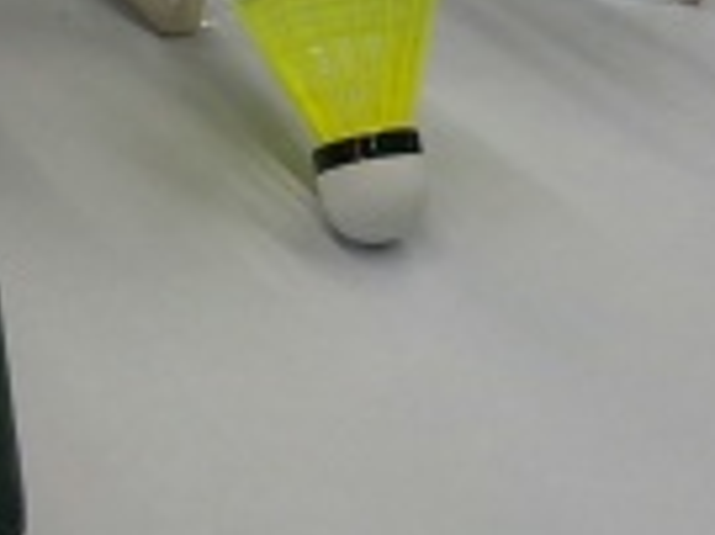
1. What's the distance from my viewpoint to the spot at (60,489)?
approximately 0.205m
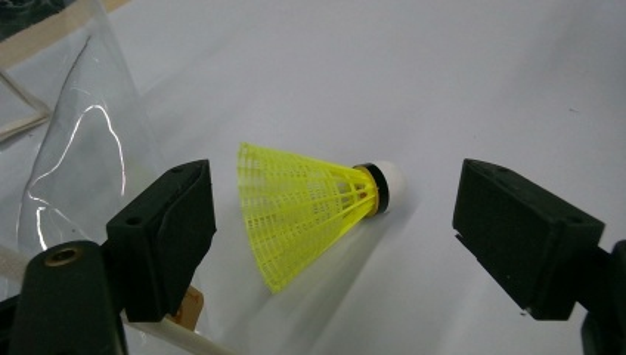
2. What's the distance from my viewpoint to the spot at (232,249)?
approximately 0.163m
